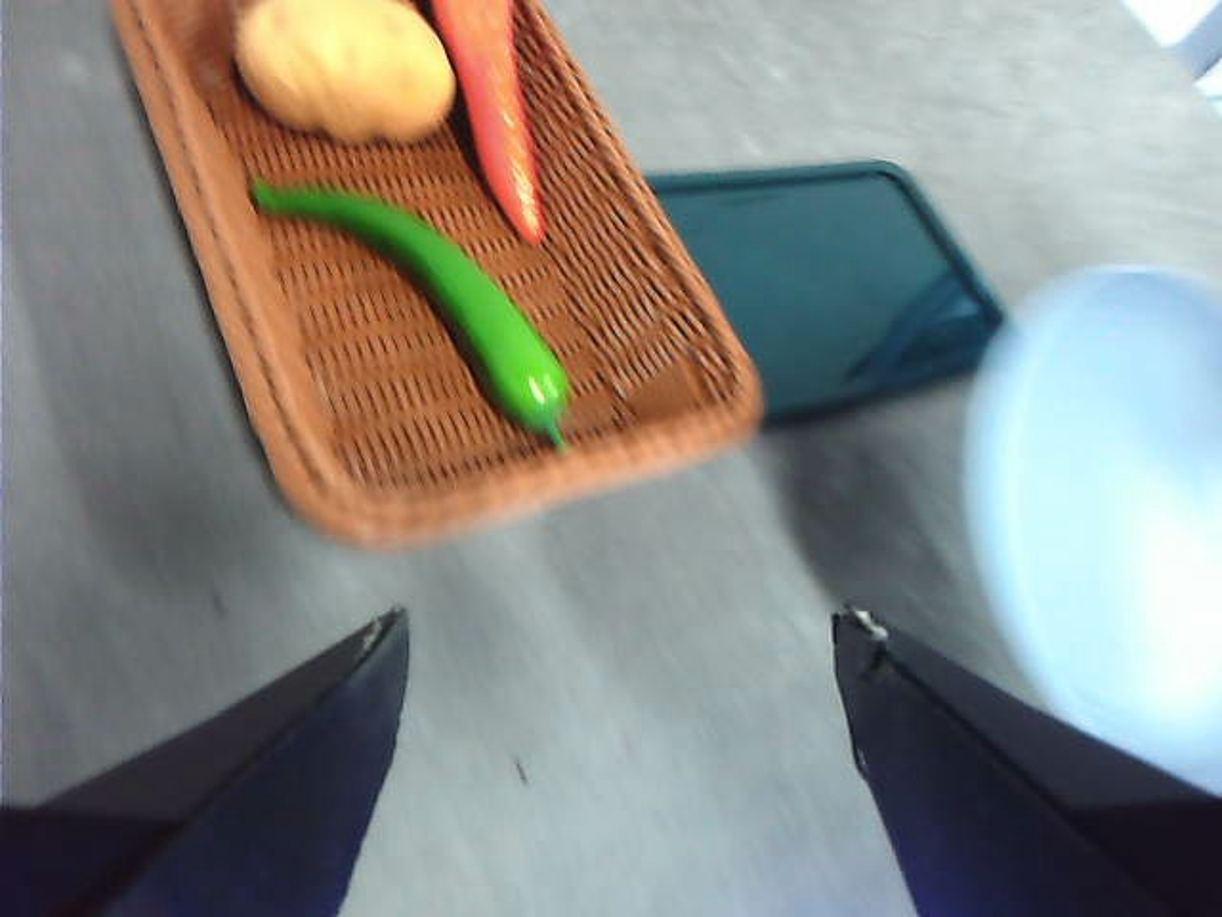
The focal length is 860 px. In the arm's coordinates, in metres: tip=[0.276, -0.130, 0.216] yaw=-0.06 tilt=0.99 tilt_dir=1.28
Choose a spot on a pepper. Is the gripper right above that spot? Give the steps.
Pepper: pixel (478, 310)
Spot straight below the gripper: (427, 860)
Gap right in the picture ~ -0.012 m (measured in the arm's xy plane; from this camera angle, the point appears right of the landing spot)
Gap up in the picture ~ 0.201 m
Picture right, in the arm's axes = (cos(yaw), sin(yaw)) = (cos(-0.06), sin(-0.06)) = (0.998, -0.060)
Picture up, in the arm's axes = (-sin(yaw), cos(yaw)) = (0.060, 0.998)
Move = gap right * picture right + gap up * picture up = -0.012 * (0.998, -0.060) + 0.201 * (0.060, 0.998) = (0.000, 0.201) m
Target = tip + move = (0.276, -0.130) + (0.000, 0.201) = (0.276, 0.071) m
Distance to move = sqrt(0.000**2 + 0.201**2) = 0.201 m
Lined up (within 0.02 m)? 0.201 >= 0.02, so no
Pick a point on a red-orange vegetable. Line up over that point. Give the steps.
Red-orange vegetable: pixel (491, 117)
Spot straight below the gripper: (427, 860)
Gap right in the picture ~ -0.017 m (measured in the arm's xy plane; from this camera angle, the point appears right of the landing spot)
Gap up in the picture ~ 0.305 m
Picture right, in the arm's axes = (cos(yaw), sin(yaw)) = (cos(-0.06), sin(-0.06)) = (0.998, -0.060)
Picture up, in the arm's axes = (-sin(yaw), cos(yaw)) = (0.060, 0.998)
Move = gap right * picture right + gap up * picture up = -0.017 * (0.998, -0.060) + 0.305 * (0.060, 0.998) = (0.001, 0.305) m
Target = tip + move = (0.276, -0.130) + (0.001, 0.305) = (0.277, 0.175) m
Distance to move = sqrt(0.001**2 + 0.305**2) = 0.305 m
Lined up before the move (within 0.02 m)? 0.305 >= 0.02, so no
